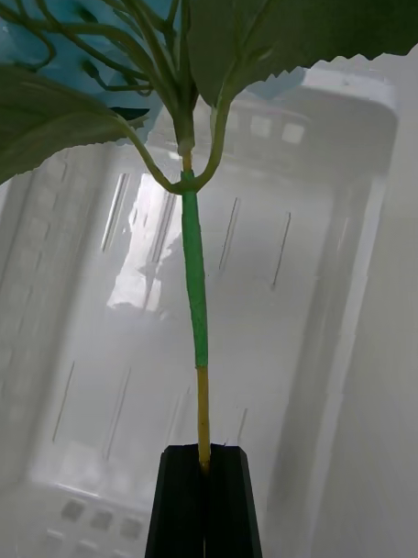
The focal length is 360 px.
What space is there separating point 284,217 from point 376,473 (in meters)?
0.239

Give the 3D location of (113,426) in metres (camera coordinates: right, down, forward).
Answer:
(-0.085, 0.130, 0.317)

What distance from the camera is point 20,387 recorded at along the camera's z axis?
0.959ft

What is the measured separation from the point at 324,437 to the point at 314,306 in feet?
0.348

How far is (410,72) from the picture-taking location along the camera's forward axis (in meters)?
0.341

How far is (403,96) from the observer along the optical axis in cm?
34.0

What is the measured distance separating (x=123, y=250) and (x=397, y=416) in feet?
0.939

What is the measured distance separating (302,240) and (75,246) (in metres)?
0.204

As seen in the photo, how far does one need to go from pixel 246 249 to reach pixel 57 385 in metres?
0.210

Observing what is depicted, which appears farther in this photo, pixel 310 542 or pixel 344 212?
pixel 344 212

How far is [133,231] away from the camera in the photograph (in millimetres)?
332

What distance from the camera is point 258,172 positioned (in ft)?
1.083

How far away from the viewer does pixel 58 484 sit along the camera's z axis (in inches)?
12.28

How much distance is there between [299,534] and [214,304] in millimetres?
190

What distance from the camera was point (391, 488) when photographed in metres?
0.310

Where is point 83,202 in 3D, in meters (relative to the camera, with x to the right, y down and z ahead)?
(-0.112, -0.069, 0.321)

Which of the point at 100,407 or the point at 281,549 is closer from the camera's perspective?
the point at 281,549

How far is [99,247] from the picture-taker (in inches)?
13.06

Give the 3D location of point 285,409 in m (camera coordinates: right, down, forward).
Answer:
(0.066, 0.113, 0.310)

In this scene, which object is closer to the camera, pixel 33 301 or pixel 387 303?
pixel 33 301

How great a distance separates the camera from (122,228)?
33.2 cm
